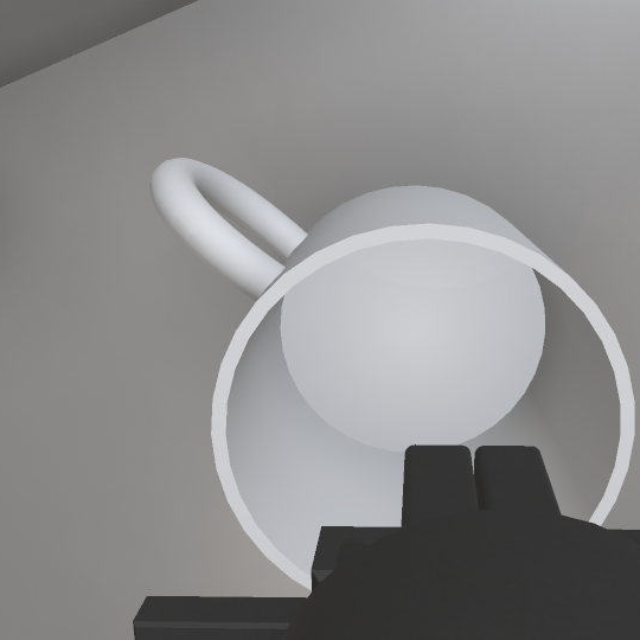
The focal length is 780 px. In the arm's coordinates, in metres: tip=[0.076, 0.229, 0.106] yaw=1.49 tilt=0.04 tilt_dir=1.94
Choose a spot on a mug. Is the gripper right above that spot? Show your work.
Mug: at (392, 356)
Where the gripper would land: (439, 343)
Offset right in the image ≈ -0.015 m
Offset up in the image ≈ -0.004 m
Image right, in the arm's axes = (cos(yaw), sin(yaw)) = (cos(1.49), sin(1.49)) = (0.081, 0.997)
Image up, in the arm's axes = (-sin(yaw), cos(yaw)) = (-0.997, 0.081)
Move = offset right × image right + offset up × image up = -0.015 × (0.081, 0.997) + (-0.004) × (-0.997, 0.081) = (0.003, -0.015) m
Target = tip + move = (0.076, 0.229) + (0.003, -0.015) = (0.079, 0.214) m
Length of the move = √(0.003² + (-0.015)²) = 0.015 m
Lined up (within 0.02 m)? 0.015 < 0.02, so yes
